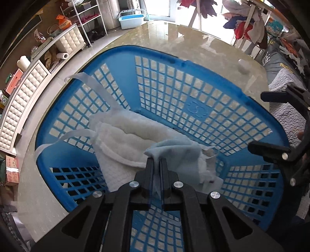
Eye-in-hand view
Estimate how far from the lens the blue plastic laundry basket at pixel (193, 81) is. That's 11.4cm.
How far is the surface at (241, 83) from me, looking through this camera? 27.3cm, roughly.
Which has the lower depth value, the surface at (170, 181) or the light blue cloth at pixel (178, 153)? The surface at (170, 181) sits closer.
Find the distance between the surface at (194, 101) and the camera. 13.9cm from the camera.
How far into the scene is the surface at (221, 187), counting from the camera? 17.3cm.
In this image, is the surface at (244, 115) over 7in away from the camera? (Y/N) N
